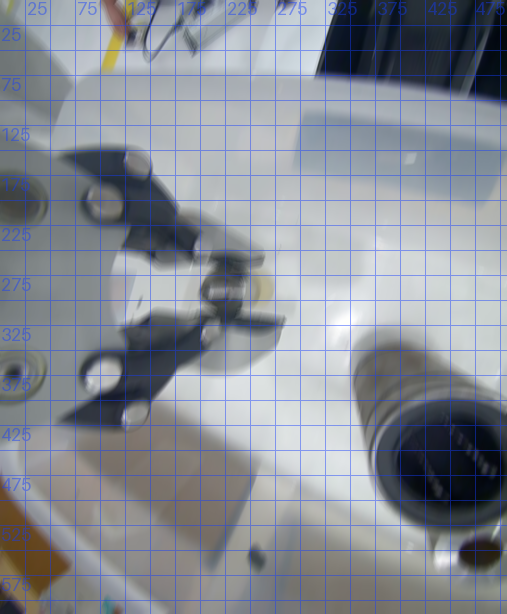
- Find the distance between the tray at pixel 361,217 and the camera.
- ~135mm.
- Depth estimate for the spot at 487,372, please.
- ~118mm.
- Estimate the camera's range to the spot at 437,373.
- ~77mm.
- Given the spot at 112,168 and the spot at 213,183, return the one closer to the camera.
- The spot at 112,168.
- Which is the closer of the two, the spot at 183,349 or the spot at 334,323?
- The spot at 183,349.
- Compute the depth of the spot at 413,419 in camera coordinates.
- ~69mm.
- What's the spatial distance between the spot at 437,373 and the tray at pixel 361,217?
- ~95mm.
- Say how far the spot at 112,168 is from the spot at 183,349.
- ~59mm.
